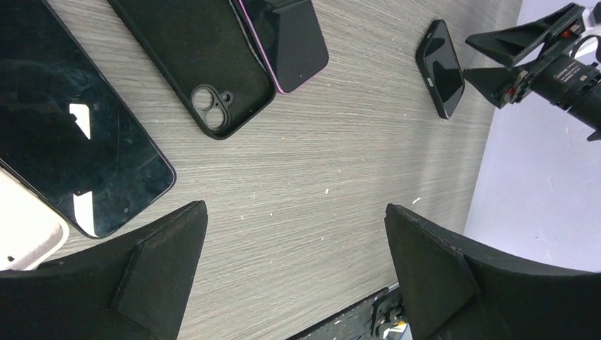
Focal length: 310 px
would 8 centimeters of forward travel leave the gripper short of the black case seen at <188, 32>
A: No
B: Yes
B

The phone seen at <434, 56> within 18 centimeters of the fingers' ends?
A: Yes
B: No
B

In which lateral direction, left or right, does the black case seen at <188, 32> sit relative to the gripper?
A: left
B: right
A

